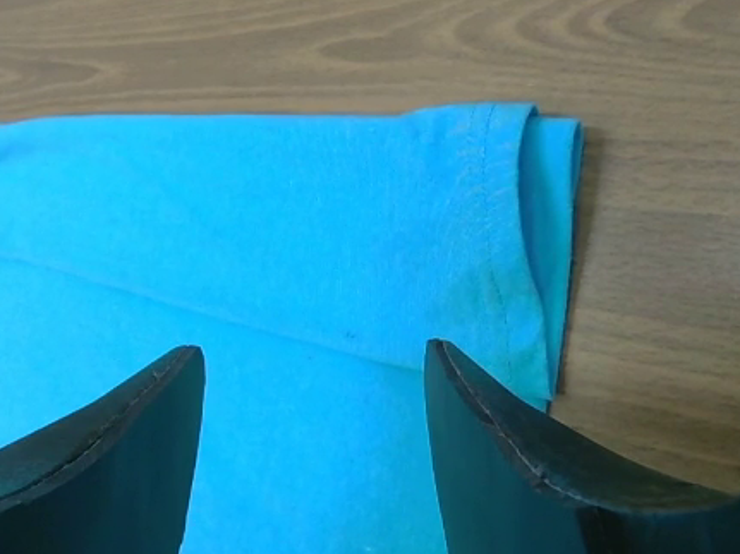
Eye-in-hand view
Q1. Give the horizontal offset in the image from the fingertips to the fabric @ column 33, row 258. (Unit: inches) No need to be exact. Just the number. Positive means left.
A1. +6

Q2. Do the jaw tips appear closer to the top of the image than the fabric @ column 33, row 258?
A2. no

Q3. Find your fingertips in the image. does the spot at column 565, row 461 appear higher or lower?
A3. lower

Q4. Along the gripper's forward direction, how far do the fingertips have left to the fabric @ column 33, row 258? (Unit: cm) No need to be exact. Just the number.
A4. 16

